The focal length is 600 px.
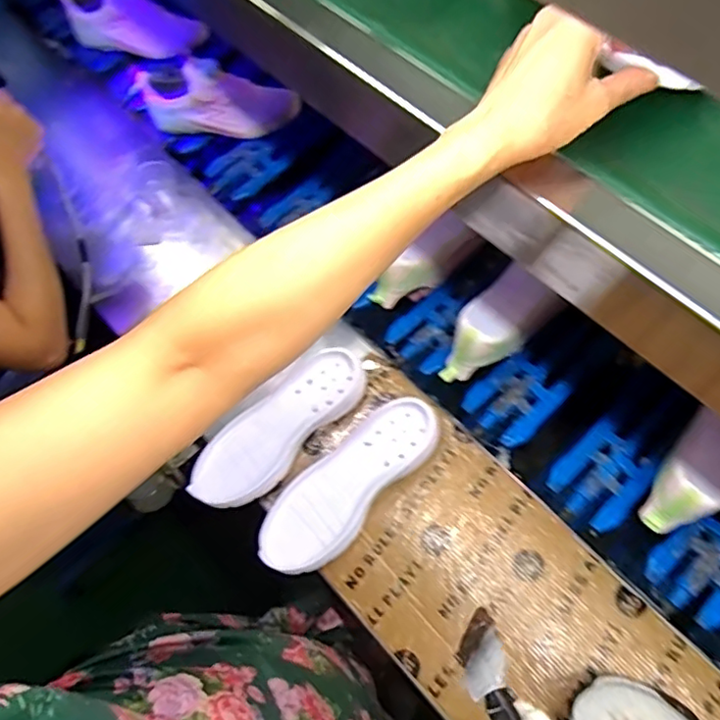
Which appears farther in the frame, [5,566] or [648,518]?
[648,518]

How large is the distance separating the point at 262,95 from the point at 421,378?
19.68 inches

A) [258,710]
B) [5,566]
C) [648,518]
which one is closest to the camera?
[5,566]

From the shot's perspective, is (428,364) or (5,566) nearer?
(5,566)

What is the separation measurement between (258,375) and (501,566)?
1.368 ft

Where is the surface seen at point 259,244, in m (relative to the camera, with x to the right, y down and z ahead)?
(-0.059, -0.067, 0.351)

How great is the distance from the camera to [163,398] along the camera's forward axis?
31.5cm

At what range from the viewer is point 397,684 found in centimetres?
118.1

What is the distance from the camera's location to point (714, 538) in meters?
0.673

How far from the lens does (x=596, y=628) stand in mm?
618

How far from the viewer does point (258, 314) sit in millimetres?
345

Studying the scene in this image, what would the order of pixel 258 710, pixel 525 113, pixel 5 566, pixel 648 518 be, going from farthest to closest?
pixel 648 518 → pixel 258 710 → pixel 525 113 → pixel 5 566

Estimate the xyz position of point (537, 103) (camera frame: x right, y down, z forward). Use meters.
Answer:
(0.100, -0.145, 0.340)

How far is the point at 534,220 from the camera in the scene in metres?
0.751

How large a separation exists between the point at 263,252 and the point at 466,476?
435 millimetres

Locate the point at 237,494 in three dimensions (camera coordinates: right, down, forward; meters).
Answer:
(-0.135, 0.150, 0.666)

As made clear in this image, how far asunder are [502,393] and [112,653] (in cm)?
50.8

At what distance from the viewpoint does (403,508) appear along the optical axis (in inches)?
26.85

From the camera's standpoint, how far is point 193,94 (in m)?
0.878

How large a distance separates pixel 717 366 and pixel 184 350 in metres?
0.660

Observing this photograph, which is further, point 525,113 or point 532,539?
point 532,539

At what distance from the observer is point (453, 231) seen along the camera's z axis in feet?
2.449

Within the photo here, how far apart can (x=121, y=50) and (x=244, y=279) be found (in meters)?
0.872
